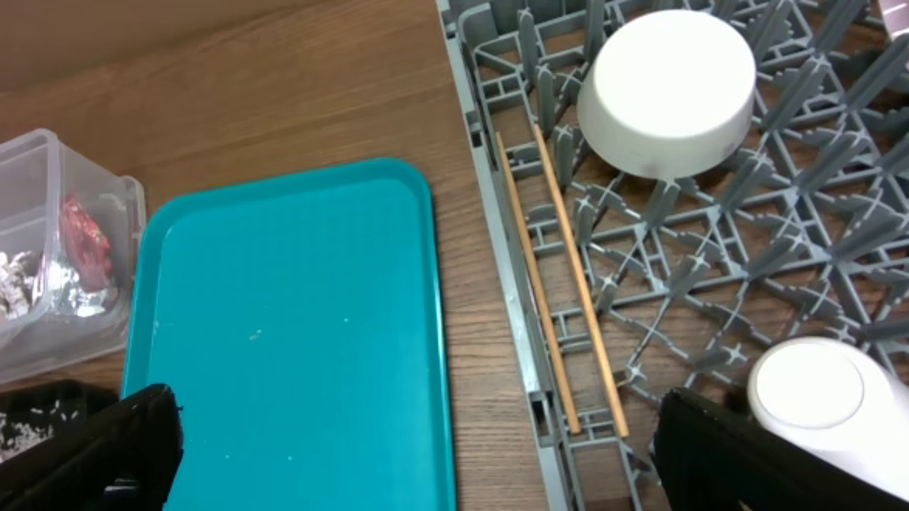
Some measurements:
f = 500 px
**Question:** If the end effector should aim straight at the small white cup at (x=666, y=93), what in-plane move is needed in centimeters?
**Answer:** right 16.1, then up 1.7

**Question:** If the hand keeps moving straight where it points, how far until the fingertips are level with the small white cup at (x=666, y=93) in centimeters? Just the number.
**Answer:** 26.3

